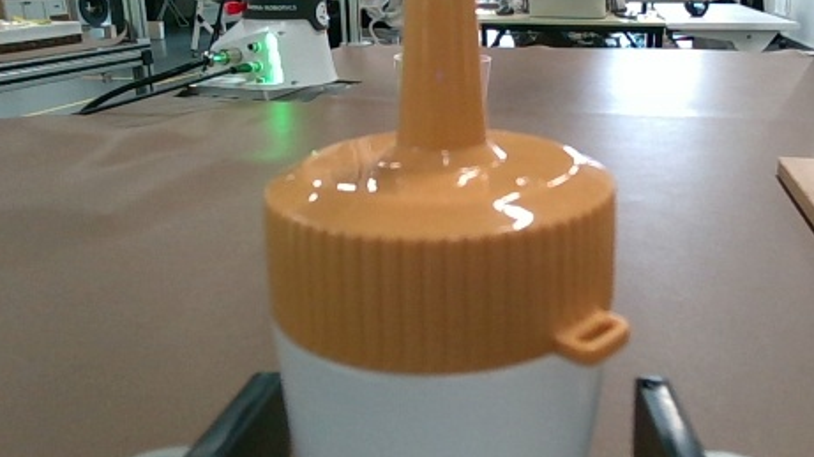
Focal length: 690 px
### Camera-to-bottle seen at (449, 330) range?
0.082 m.

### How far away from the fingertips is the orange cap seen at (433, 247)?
0.098 m.

